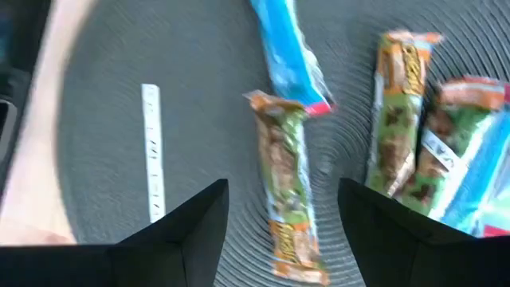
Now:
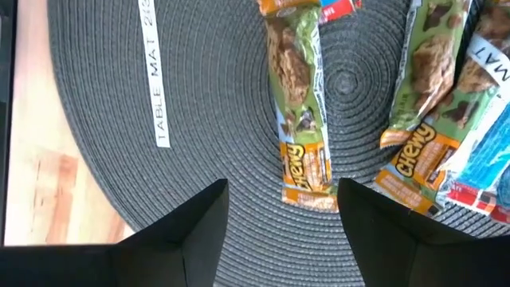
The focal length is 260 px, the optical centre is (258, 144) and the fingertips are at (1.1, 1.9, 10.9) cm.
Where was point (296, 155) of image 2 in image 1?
[286, 232]
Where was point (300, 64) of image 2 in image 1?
[287, 154]
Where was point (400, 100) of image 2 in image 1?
[373, 181]
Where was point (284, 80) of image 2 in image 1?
[273, 168]
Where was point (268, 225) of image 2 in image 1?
out of view
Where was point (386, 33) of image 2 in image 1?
[358, 124]
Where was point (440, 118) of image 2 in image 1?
[407, 197]
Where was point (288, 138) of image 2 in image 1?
[279, 217]
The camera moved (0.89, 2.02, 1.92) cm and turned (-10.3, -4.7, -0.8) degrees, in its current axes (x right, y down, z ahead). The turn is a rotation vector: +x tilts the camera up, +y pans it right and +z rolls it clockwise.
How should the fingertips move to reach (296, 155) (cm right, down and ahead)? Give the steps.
Same point in image 1: (286, 232)
Lens distortion: small
With the camera's turn undone = (286, 232) rotated by (10.3, 4.7, 0.8) degrees = (305, 184)
Parallax in y = 184 - 155 = 29 px
Pixels from centre = 184 - 144 = 40 px
Depth = (focal length × move down - pixels from centre × move ahead) / parallax = (260 × 2.02 - 40 × 1.92) / 29 = (525.2 - 76.8) / 29 = 448.4 / 29 = 15.5 cm
Right of the camera = (x - centre x) × depth / focal length = (296 - 258) × 15.5 / 260 = 2.3 cm
Down from the camera = (y - centre y) × depth / focal length = (155 - 144) × 15.5 / 260 = 0.7 cm
From the fingertips = (right, down, depth) - fingertips = (2.3, 0.7, 15.5) - (1.1, 1.9, 10.9) = (1.2, -1.2, 4.6) cm
Would closing now pinch that exact spot? no
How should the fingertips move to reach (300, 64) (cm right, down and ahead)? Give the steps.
Same point in image 1: (287, 154)
Lens distortion: small
With the camera's turn undone = (287, 154) rotated by (10.3, 4.7, 0.8) degrees = (309, 107)
Parallax in y = 107 - 64 = 43 px
Pixels from centre = 107 - 144 = -37 px
Depth = (focal length × move down - pixels from centre × move ahead) / parallax = (260 × 2.02 - (-37) × 1.92) / 43 = (525.2 - (-71.04)) / 43 = 596.24 / 43 = 13.9 cm
Right of the camera = (x - centre x) × depth / focal length = (300 - 258) × 13.9 / 260 = 2.2 cm
Down from the camera = (y - centre y) × depth / focal length = (64 - 144) × 13.9 / 260 = -4.3 cm
From the fingertips = (right, down, depth) - fingertips = (2.2, -4.3, 13.9) - (1.1, 1.9, 10.9) = (1.1, -6.2, 3.0) cm
Would closing now pinch that exact spot? no
